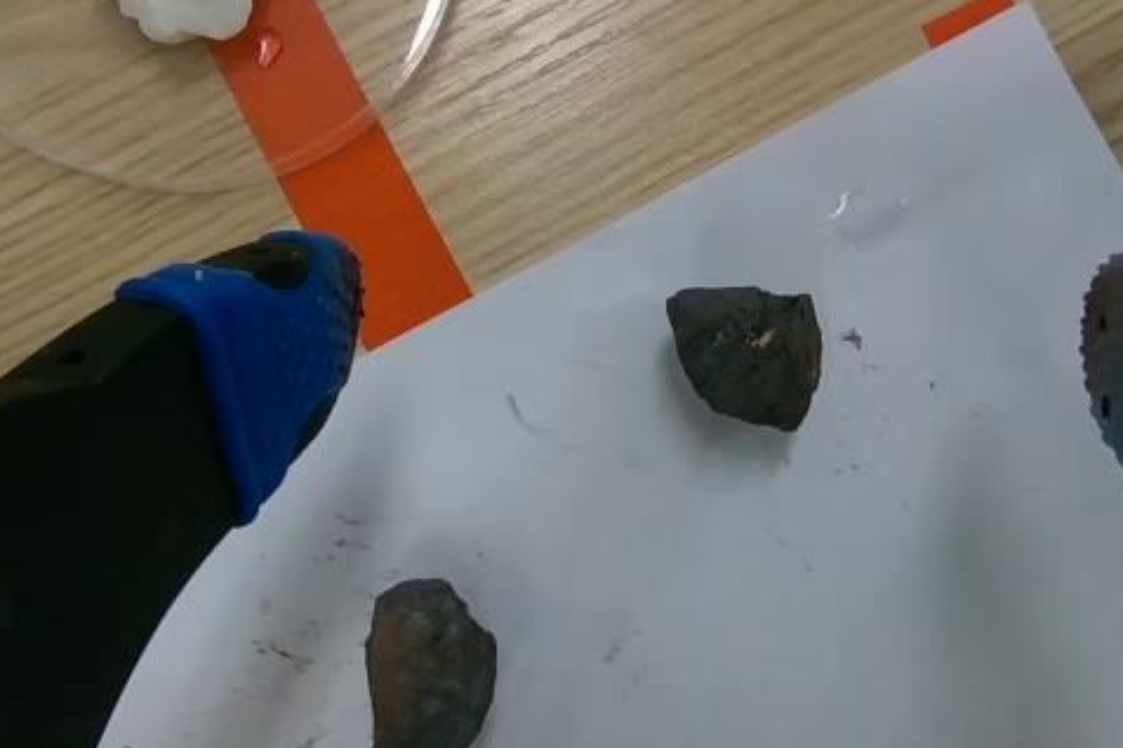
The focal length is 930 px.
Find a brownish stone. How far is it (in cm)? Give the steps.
Position in the image: (429, 680)
Edges: (368, 688), (493, 688)
Size in the image = 493 - 368 = 125 px
Actual size ~ 1.9 cm
Depth = focal length * actual size / size in the image = 930 * 1.9 / 125 = 14.1 cm
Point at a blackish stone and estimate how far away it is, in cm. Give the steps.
Position in the image: (749, 354)
Edges: (743, 288), (743, 419)
Size in the image = 419 - 288 = 131 px
Actual size ~ 2.1 cm
Depth = focal length * actual size / size in the image = 930 * 2.1 / 131 = 14.9 cm
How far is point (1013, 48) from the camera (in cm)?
17.4
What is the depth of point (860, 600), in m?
0.157
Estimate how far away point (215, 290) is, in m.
0.088
